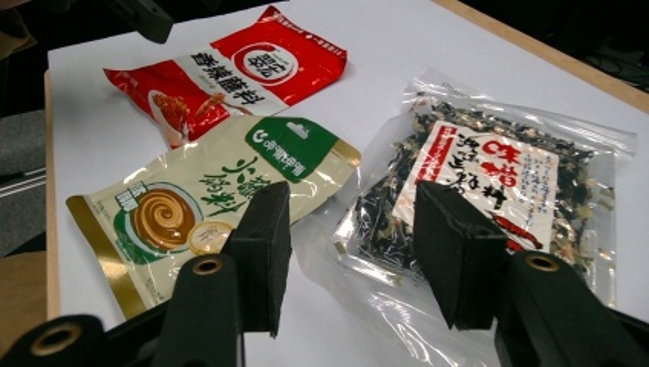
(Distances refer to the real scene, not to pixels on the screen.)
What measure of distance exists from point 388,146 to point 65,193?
259 mm

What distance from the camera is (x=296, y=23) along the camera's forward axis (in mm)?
446

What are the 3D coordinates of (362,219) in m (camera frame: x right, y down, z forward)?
(0.025, 0.024, 0.224)

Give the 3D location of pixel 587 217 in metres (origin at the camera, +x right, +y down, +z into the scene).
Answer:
(0.181, 0.024, 0.227)

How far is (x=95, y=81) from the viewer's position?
14.14 inches

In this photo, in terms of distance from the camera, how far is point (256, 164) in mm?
265

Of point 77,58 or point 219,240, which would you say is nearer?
point 219,240

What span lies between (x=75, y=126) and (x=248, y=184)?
195 millimetres

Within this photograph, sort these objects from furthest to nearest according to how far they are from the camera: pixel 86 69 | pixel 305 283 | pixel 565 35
pixel 565 35 > pixel 86 69 > pixel 305 283

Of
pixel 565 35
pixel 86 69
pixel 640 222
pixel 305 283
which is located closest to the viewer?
pixel 305 283

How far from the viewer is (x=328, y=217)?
0.241 m

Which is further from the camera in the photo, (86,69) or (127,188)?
(86,69)

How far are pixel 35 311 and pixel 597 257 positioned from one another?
1.373 ft

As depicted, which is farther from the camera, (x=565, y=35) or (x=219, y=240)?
(x=565, y=35)

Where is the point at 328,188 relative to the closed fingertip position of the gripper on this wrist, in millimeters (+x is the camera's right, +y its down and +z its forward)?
(-6, -3, 127)

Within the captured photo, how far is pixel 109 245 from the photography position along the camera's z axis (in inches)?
8.61

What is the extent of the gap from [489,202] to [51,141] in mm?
379

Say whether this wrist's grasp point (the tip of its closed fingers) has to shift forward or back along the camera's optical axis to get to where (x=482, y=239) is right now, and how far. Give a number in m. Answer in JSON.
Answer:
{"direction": "back", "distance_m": 0.044}

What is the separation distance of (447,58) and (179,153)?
0.308m

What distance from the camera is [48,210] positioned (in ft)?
0.871

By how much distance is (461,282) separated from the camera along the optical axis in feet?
0.237

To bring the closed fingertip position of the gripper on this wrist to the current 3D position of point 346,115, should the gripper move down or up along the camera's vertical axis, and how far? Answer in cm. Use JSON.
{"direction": "up", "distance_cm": 7.2}

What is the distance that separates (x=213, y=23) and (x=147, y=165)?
10.34 inches

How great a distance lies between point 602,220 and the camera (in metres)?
0.226

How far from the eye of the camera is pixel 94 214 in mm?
234

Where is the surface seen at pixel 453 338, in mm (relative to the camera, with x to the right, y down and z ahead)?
(74, 88, 188)

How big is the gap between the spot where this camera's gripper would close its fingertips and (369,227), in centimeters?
11.2
